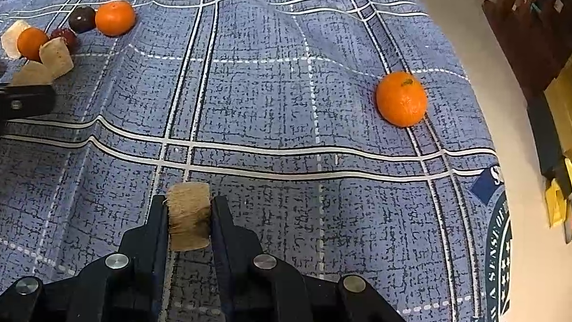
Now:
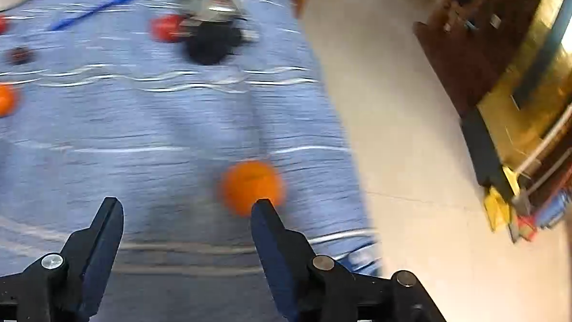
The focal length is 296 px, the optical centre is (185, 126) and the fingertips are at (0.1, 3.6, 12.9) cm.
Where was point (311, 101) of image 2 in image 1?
[431, 32]
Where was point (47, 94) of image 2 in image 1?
[168, 14]
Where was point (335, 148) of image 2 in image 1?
[459, 75]
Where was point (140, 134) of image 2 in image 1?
[282, 45]
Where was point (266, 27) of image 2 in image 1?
out of view
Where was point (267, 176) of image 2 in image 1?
[418, 84]
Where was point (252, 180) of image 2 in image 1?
[408, 87]
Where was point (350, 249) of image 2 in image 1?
[487, 165]
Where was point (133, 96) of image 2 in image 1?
[267, 13]
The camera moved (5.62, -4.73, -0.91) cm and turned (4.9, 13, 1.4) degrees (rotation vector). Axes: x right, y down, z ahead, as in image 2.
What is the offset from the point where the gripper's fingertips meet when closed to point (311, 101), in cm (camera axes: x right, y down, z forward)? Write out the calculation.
Match in image 1: (431, 32)
Lens distortion: too large to triangulate
Estimated depth ≈ 24.2 cm
Right of the camera ≈ 11.1 cm
Down from the camera ≈ -2.3 cm
From the fingertips = (right, down, depth) − fingertips = (11.1, -2.3, 24.2) − (0.1, 3.6, 12.9) = (11.0, -5.9, 11.3) cm
Is that point where the fingertips would close? no
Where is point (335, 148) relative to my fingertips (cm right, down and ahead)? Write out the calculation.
Match in image 1: (459, 75)
Lens distortion: too large to triangulate
Estimated depth ≈ 21.1 cm
Right of the camera ≈ 11.8 cm
Down from the camera ≈ 1.7 cm
From the fingertips = (right, down, depth) − fingertips = (11.8, 1.7, 21.1) − (0.1, 3.6, 12.9) = (11.7, -1.9, 8.2) cm
Is that point where the fingertips would close? no
